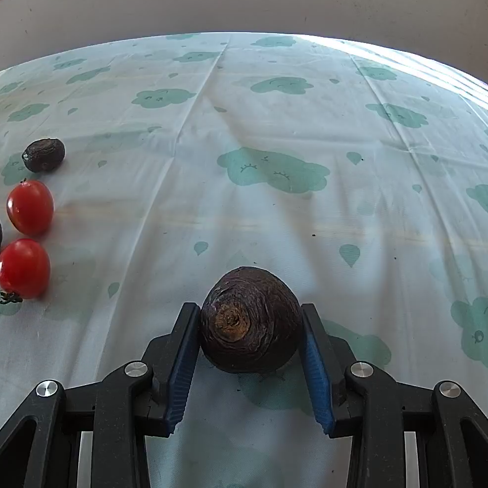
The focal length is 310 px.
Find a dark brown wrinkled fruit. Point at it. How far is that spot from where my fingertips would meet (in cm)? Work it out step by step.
Where the fingertips would meet: at (248, 316), depth ≈ 12.9 cm
Dark brown wrinkled fruit: at (252, 327), depth ≈ 10.0 cm
Forward = object depth - fingertip depth = 10.0 - 12.9 = -2.9 cm
Right of the fingertips ≈ 0.1 cm
Down from the fingertips ≈ -0.4 cm
Total distance = √(forward² + right² + down²) = √((-2.9)² + 0.1² + (-0.4)²) = 2.9 cm
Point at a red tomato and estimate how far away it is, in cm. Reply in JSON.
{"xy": [24, 265], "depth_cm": 11.8}
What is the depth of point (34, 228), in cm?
14.9
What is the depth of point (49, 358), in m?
0.111
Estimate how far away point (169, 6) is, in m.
0.569
